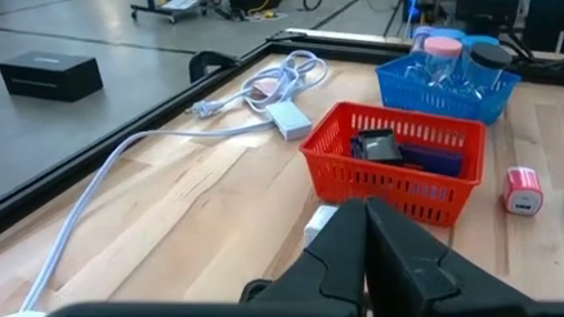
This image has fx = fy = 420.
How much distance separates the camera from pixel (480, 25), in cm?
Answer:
60.1 cm
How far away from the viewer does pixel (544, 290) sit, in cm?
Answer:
28.6 cm
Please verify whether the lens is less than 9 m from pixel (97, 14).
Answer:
yes
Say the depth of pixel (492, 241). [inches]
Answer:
13.1 in
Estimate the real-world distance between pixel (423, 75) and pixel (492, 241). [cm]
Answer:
24.5 cm
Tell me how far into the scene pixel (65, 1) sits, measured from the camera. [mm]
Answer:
5340 mm
